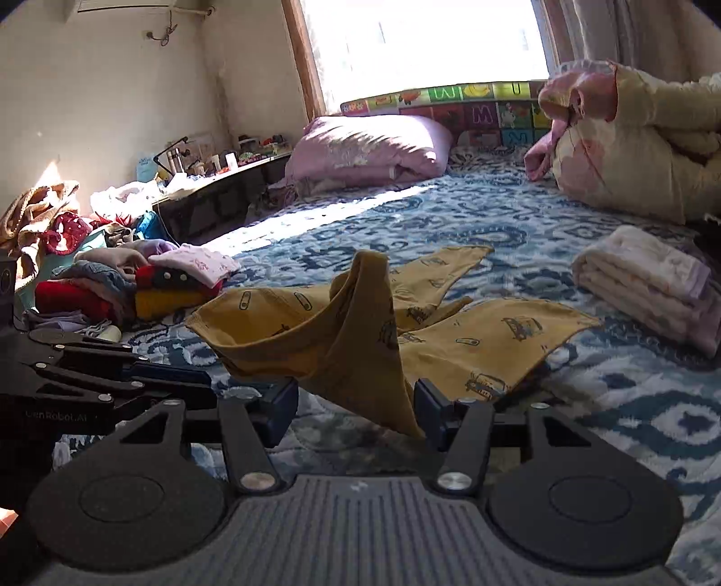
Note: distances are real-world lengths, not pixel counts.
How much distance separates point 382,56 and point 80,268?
1.771 m

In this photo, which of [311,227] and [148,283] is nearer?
[148,283]

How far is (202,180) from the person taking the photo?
1.422 m

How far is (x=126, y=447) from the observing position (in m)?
0.057

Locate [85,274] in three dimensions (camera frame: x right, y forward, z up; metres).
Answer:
(-0.552, 0.518, 0.061)

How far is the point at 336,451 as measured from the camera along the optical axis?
0.923ft

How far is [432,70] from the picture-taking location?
1432 mm

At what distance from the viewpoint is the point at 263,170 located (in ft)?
6.978

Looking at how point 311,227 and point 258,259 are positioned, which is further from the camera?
point 311,227

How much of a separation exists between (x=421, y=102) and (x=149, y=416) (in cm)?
181.4

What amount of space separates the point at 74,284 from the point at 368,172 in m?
1.091

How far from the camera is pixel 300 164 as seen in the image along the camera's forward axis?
1.327m

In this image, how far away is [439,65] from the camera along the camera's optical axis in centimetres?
140.5

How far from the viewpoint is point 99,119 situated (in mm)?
1240

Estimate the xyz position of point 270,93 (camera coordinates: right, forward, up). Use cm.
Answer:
(-56.1, 182.8, 137.5)

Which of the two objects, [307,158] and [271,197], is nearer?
[307,158]

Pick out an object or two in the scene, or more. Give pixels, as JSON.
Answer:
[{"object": "pants", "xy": [361, 334]}]

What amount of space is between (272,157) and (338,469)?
1.867m
